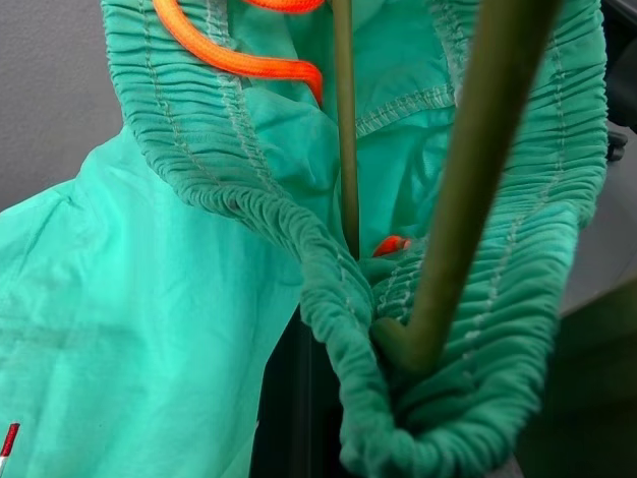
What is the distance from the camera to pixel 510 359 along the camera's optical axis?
0.223ft

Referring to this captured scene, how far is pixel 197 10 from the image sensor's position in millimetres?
113

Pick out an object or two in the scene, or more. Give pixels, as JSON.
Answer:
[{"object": "wire hanger", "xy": [454, 189]}]

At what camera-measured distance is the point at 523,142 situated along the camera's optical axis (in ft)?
0.377

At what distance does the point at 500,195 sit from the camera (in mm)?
106

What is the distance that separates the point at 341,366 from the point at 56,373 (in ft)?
0.528

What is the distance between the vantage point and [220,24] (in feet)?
0.369

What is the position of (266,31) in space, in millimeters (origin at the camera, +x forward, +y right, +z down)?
(117, -15, -61)

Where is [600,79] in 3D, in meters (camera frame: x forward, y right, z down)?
(0.113, 0.079, -0.045)

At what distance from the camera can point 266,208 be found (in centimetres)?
7.6

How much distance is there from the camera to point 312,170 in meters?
0.109

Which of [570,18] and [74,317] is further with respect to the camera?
[74,317]

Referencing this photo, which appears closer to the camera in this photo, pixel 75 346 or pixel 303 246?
pixel 303 246

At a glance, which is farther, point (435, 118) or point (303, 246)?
point (435, 118)

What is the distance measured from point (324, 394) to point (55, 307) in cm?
17.3

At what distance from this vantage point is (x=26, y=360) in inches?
6.68

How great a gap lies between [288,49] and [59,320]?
156mm

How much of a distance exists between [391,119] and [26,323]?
18.0 cm
